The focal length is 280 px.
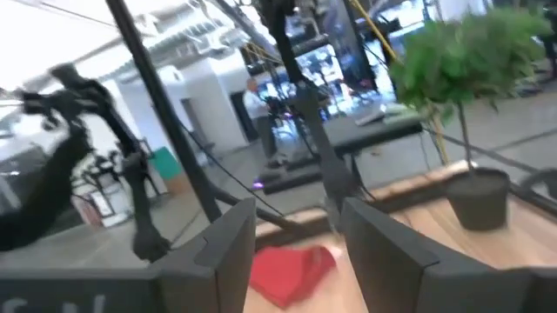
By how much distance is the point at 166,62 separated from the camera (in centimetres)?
501.0

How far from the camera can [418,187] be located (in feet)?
2.637

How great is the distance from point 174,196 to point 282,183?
4725 mm

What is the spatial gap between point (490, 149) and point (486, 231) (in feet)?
8.779

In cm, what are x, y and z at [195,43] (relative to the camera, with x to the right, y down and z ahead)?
(-142.4, -204.5, 497.6)

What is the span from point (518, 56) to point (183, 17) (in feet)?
16.211

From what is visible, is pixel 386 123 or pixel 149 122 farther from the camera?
pixel 149 122

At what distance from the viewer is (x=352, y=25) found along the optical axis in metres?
0.999

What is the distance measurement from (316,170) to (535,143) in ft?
8.429

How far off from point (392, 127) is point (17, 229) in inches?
47.42

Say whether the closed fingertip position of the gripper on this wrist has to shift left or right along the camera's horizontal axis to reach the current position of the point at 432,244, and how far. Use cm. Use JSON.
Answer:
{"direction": "right", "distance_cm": 2.8}

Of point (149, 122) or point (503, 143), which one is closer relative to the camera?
point (503, 143)

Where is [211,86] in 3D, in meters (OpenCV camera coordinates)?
(-1.165, -1.295, 5.074)

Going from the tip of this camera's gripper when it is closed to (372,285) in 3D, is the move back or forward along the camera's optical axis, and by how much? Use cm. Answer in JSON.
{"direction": "back", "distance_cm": 2.8}

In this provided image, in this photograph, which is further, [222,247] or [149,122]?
[149,122]

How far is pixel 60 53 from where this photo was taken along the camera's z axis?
3.928 m

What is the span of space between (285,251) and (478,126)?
3.579m

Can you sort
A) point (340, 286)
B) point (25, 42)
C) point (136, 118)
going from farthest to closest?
point (136, 118)
point (25, 42)
point (340, 286)

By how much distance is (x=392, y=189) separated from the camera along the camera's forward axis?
2.772ft

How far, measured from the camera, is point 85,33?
379.7 centimetres

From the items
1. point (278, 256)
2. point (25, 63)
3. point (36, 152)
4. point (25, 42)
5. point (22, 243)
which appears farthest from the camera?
point (36, 152)

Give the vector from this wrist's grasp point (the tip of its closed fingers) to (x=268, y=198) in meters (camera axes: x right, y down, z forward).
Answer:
(-0.042, 0.155, 1.112)

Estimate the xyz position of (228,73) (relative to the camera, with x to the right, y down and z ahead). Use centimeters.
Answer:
(-84.8, -152.2, 504.8)

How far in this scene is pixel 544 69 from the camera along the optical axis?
3578 millimetres

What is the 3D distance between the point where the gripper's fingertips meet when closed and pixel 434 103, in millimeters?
473

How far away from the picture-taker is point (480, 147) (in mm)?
2800

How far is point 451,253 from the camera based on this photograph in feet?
0.209
